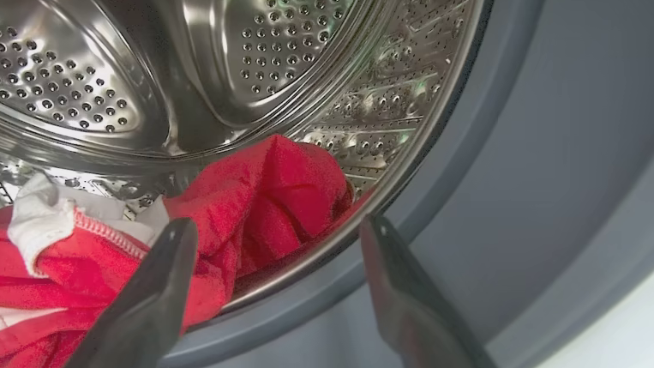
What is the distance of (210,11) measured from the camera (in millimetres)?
372

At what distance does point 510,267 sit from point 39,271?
0.18 metres

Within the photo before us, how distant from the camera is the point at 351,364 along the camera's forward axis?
16.6 centimetres

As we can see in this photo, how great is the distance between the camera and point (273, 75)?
0.44 metres

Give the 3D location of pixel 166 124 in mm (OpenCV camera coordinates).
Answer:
(-171, -64, 433)

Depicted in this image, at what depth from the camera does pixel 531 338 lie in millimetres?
111

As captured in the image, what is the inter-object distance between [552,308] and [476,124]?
55mm

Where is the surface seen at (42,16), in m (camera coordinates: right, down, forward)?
(-0.251, -0.149, 0.342)

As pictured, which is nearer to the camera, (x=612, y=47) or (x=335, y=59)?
(x=612, y=47)

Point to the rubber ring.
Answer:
(570, 74)

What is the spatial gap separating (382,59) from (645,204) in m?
0.32

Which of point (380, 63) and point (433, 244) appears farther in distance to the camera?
point (380, 63)

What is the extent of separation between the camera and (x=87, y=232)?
0.17 m

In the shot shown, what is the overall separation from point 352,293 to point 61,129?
375mm

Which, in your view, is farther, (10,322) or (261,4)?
(261,4)

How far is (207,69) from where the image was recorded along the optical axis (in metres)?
0.41

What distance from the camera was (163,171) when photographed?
1.394 feet

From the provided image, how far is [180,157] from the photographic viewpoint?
44.0 centimetres
